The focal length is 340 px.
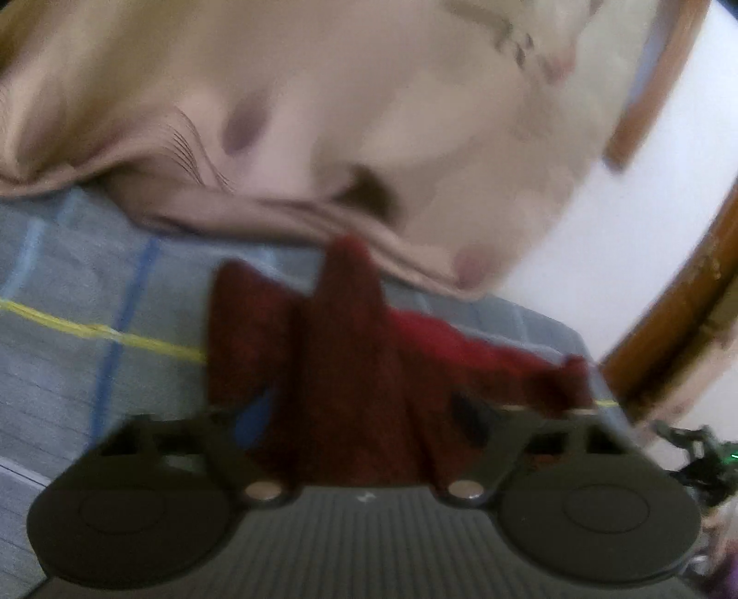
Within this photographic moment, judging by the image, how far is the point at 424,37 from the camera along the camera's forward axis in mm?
291

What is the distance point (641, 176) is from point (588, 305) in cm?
34.0

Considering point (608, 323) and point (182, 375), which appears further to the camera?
point (608, 323)

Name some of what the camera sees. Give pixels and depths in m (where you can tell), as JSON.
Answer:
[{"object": "grey checked bedspread", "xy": [92, 369], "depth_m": 0.135}, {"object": "small dark red garment", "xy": [351, 350]}]

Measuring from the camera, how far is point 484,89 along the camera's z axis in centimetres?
29.8

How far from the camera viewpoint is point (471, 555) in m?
0.04

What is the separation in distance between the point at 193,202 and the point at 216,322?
0.14 m

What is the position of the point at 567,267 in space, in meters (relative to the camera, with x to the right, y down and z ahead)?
(0.420, -0.081, 0.616)

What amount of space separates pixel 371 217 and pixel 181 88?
27.0cm

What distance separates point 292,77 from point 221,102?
8.3 cm

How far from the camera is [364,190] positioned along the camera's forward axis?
379 millimetres

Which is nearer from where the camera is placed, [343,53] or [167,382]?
[167,382]

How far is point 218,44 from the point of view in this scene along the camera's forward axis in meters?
0.26

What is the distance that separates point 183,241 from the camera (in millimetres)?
233

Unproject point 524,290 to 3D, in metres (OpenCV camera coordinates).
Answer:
(0.306, -0.031, 0.604)

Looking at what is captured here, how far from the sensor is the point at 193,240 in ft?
0.79

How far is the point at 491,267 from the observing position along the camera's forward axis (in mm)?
526

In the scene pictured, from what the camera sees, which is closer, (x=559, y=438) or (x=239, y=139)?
(x=559, y=438)
